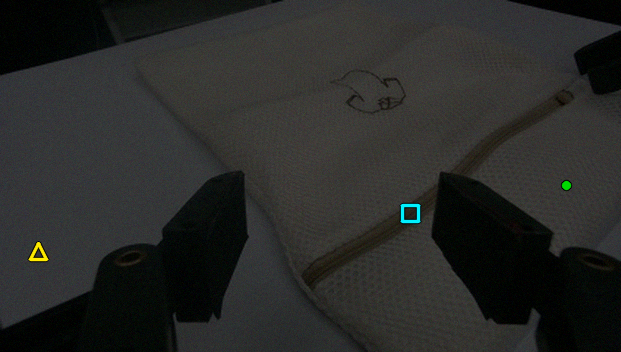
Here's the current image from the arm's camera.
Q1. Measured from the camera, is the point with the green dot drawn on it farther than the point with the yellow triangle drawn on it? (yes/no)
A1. Yes.

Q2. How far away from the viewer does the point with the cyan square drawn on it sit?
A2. 18.0 cm.

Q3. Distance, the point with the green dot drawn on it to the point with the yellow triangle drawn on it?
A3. 31.8 cm.

